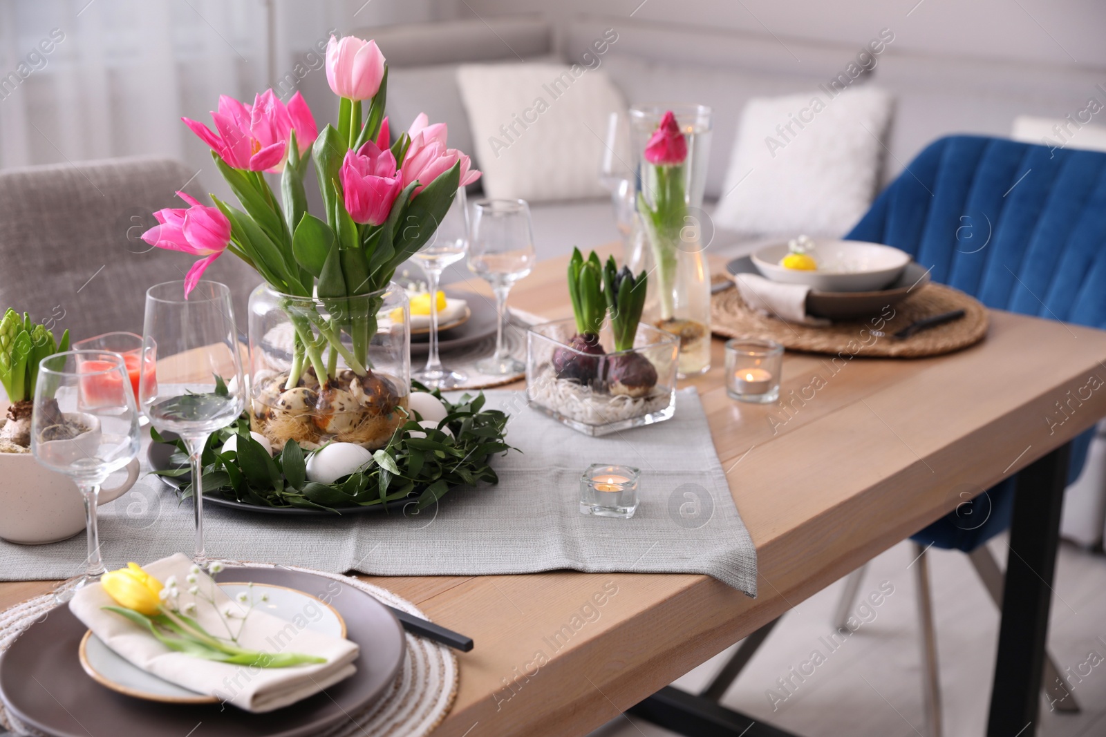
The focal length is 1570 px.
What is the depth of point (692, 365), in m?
1.89
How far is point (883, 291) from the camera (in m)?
2.06
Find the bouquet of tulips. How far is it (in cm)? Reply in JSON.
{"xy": [332, 239], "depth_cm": 141.4}
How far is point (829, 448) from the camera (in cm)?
165.4
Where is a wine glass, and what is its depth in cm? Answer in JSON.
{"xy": [191, 371], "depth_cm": 131.3}
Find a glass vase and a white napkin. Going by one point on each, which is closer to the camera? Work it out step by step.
Glass vase: at (676, 233), depth ≈ 187.2 cm
White napkin: at (213, 672), depth ≈ 114.3 cm
Depths: 114.3 < 187.2
Closer: white napkin
